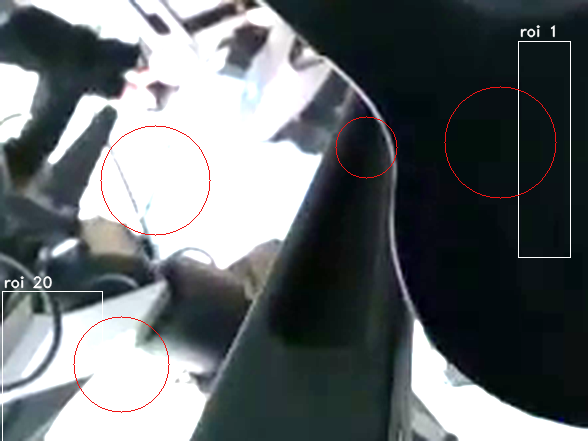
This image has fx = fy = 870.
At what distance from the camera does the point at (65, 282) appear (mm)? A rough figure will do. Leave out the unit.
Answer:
629
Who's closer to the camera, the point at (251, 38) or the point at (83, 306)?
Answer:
point at (83, 306)
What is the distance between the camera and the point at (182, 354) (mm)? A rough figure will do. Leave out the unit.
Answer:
698
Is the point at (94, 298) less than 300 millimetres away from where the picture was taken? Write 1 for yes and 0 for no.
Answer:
0
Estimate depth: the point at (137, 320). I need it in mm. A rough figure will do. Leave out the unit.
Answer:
652
